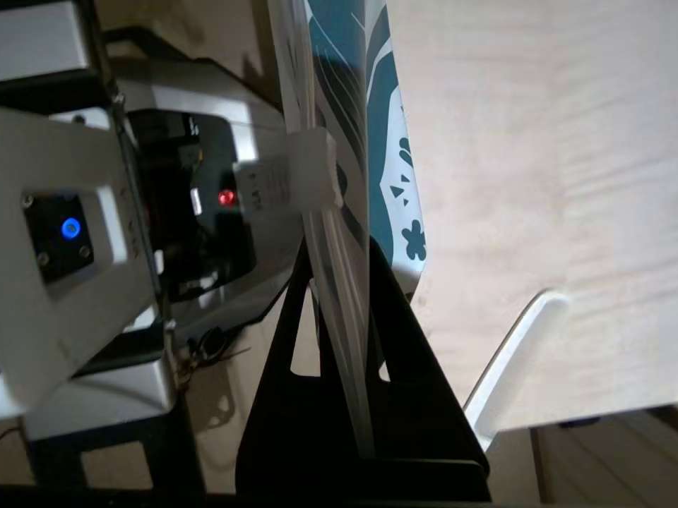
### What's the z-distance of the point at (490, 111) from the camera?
Approx. 263 millimeters.

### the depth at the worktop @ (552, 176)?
Approx. 273 millimeters.

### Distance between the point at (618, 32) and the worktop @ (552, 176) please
Approx. 84 millimeters.

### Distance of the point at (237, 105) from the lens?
Approx. 736 millimeters.

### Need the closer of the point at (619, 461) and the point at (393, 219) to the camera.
The point at (393, 219).

